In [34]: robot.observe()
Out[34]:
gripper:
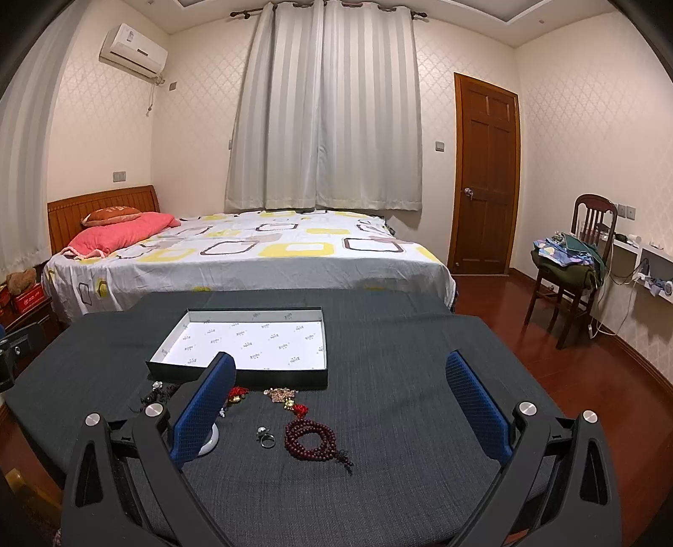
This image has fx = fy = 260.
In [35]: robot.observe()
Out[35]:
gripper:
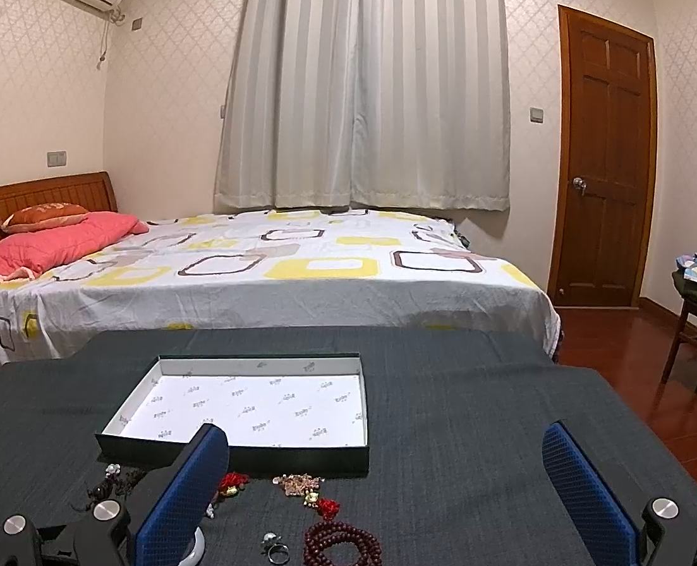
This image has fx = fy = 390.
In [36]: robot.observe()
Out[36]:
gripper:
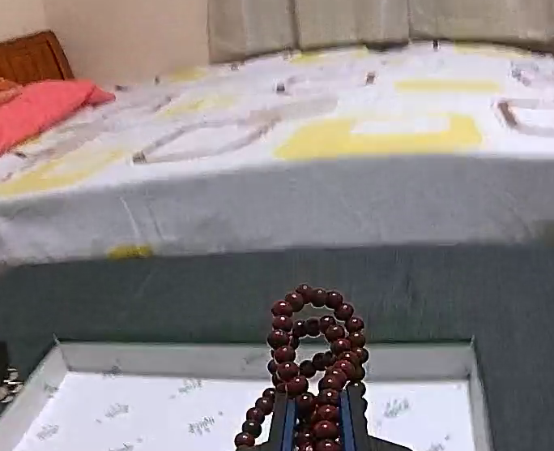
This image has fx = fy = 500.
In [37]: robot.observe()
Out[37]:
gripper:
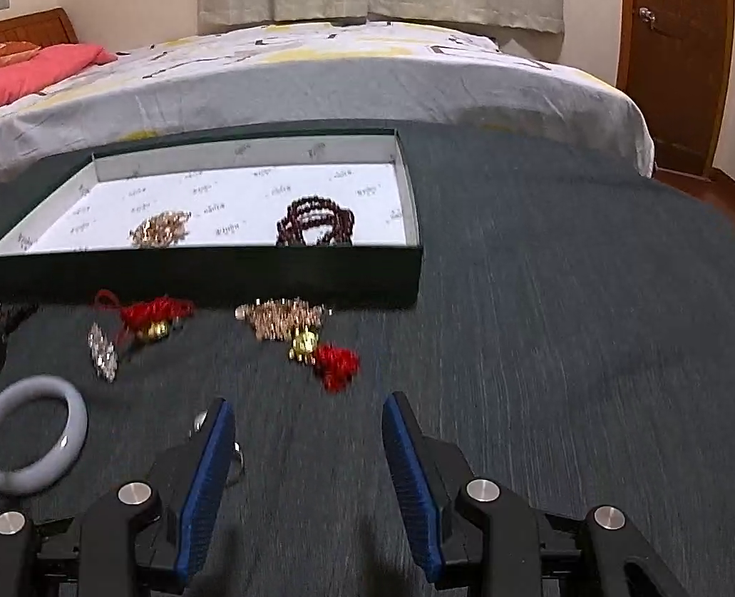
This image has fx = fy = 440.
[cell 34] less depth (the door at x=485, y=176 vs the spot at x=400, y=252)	The spot at x=400, y=252
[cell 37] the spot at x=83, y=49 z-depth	4.1 ft
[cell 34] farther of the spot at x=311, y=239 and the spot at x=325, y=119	The spot at x=325, y=119
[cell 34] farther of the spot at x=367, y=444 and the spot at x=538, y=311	The spot at x=538, y=311
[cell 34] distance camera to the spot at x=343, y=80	5.7 ft
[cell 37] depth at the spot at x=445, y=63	1.9 ft
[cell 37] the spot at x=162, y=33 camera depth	5.7 ft
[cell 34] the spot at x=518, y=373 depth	1.2 ft
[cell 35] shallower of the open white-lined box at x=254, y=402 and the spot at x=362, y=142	The open white-lined box at x=254, y=402
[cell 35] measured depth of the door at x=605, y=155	6.6 ft
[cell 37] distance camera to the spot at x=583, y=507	0.5 ft
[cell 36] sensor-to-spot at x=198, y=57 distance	6.7 ft
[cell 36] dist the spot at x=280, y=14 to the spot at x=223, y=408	5.9 ft
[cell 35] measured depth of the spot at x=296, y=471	1.2 ft
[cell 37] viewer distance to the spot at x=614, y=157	1.7 ft
